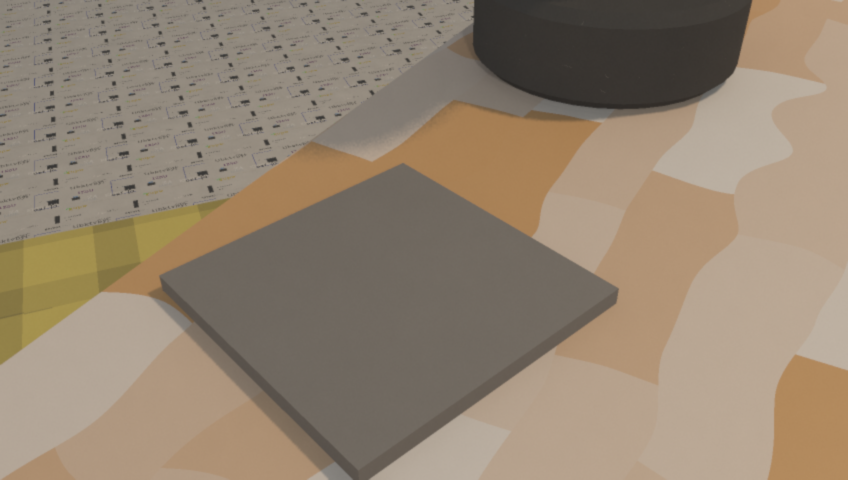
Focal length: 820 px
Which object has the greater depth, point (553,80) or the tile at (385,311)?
point (553,80)

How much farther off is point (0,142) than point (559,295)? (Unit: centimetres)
176.1

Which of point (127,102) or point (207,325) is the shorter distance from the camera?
point (207,325)

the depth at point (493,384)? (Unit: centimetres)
18.1

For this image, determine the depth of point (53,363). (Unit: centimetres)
19.1

